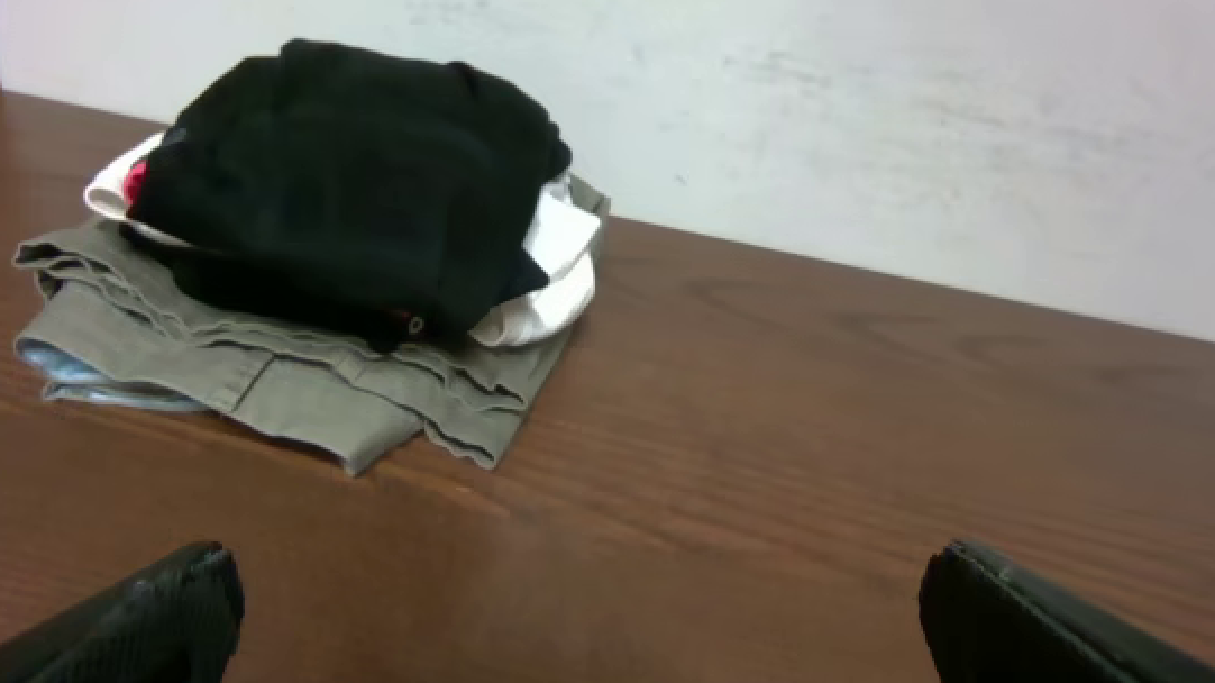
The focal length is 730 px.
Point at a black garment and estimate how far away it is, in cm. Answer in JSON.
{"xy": [349, 167], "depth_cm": 34.8}
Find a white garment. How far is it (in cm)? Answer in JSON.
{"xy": [533, 317], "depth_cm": 37.6}
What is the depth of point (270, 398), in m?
0.32
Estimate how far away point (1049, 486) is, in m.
0.41
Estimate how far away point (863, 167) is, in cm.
56.8
